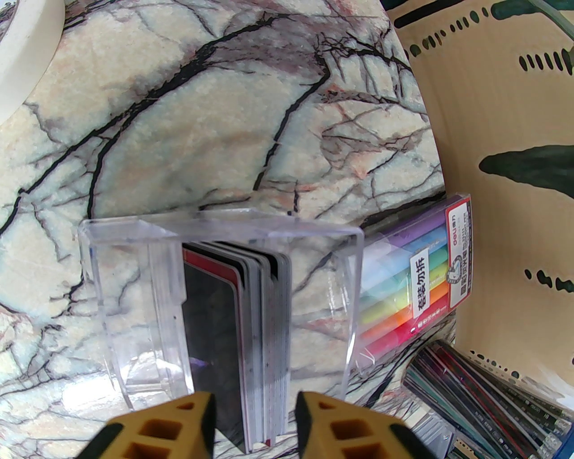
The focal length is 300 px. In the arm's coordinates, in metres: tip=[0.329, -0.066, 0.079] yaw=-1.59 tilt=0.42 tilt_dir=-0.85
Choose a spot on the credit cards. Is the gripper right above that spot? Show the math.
Credit cards: pixel (260, 323)
Where the gripper would land: (256, 365)
Error right in the picture ~ 0.002 m
Error up in the picture ~ 0.016 m
Picture right, in the arm's axes = (cos(yaw), sin(yaw)) = (cos(-1.59), sin(-1.59)) = (-0.019, -1.000)
Picture up, in the arm's axes = (-sin(yaw), cos(yaw)) = (1.000, -0.019)
Move = error right * picture right + error up * picture up = 0.002 * (-0.019, -1.000) + 0.016 * (1.000, -0.019) = (0.016, -0.002) m
Goal = tip + move = (0.329, -0.066) + (0.016, -0.002) = (0.345, -0.068) m
Distance to move = sqrt(0.016**2 + (-0.002)**2) = 0.016 m
Lined up (within 0.02 m)? 0.016 < 0.02, so yes
